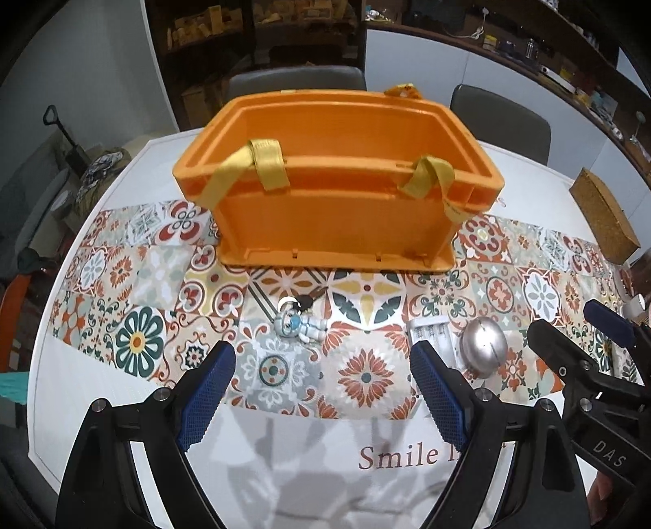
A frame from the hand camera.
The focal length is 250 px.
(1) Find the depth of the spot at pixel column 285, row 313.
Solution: roughly 9in
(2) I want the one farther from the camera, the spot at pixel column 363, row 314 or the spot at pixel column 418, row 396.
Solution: the spot at pixel column 363, row 314
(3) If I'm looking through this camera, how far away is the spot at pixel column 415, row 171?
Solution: roughly 6in
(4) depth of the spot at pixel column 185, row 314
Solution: roughly 10in
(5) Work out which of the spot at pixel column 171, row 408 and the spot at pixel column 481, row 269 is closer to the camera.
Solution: the spot at pixel column 171, row 408
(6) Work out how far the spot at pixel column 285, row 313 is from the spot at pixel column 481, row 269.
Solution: roughly 10in
